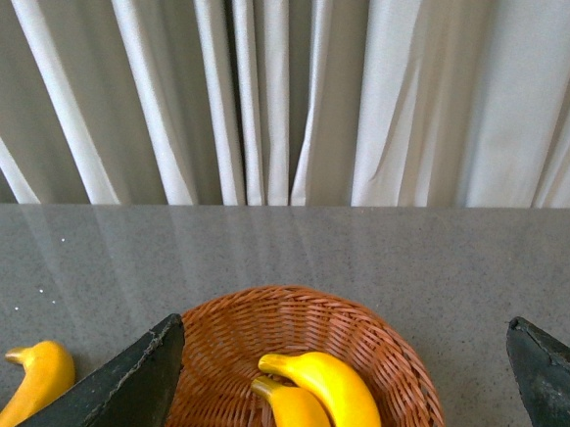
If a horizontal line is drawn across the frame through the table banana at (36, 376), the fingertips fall above it.
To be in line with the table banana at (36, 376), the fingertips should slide 24.5cm left.
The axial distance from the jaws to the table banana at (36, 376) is 15.1cm.
